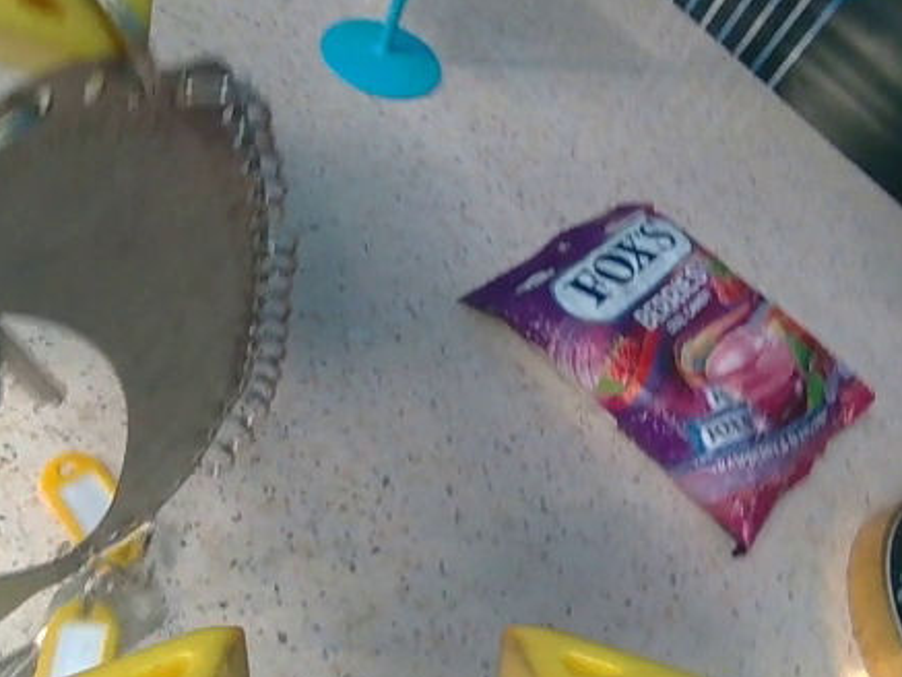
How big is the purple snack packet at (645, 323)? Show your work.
Real size ≈ 16.2 cm
Edges: (553, 239), (808, 474)
Apparent size = √((808 − 553)² + (474 − 239)²) = 347 px
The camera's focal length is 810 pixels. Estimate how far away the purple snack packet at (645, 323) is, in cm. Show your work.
Depth = focal length × real size / apparent size = 810 × 16.2 / 347 = 37.8 cm
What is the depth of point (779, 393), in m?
0.357
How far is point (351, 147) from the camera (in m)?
0.430
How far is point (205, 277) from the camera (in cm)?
16.2
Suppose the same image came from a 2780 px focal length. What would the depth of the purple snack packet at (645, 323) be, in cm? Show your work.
Depth = focal length × real size / apparent size = 2780 × 16.2 / 347 = 129.8 cm
